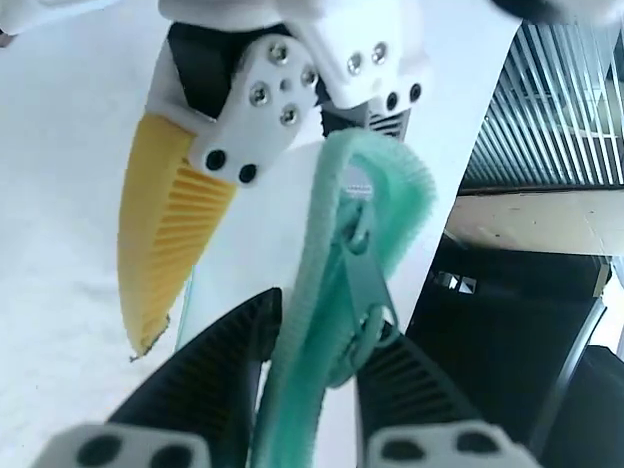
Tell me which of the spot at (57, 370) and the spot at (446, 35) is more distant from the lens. Ranking the spot at (57, 370) and the spot at (446, 35) by depth, the farther comes out as the spot at (446, 35).
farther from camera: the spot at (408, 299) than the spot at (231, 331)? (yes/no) yes
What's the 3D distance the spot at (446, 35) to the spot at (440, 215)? A string stretched from the spot at (446, 35) to the spot at (440, 215) would measure 8.7 inches.
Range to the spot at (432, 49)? From the look of it, the spot at (432, 49) is 20.5 inches from the camera.
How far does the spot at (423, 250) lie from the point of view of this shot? The camera is separated from the spot at (423, 250) by 22.0 inches.
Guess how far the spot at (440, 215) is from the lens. The spot at (440, 215) sits 23.3 inches from the camera.
